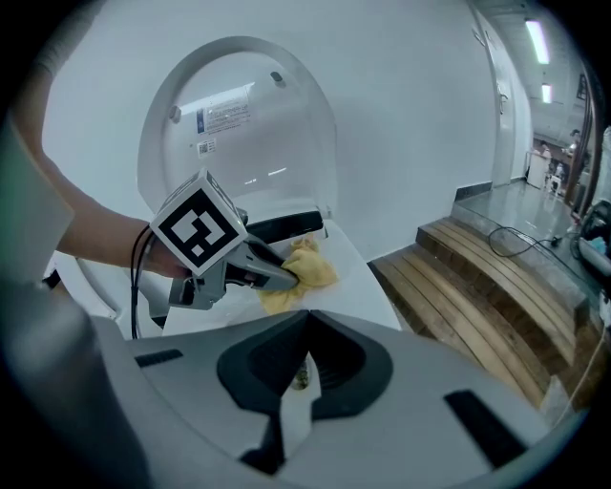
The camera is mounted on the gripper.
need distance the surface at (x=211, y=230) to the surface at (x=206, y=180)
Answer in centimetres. It comes to 4 cm.
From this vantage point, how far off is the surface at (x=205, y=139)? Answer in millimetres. Depth: 244 mm.
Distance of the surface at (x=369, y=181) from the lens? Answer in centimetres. 50 cm or so.
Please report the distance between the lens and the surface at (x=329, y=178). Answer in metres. Close to 0.28 m.
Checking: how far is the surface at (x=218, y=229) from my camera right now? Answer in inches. It's about 4 in away.
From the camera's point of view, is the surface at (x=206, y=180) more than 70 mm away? Yes
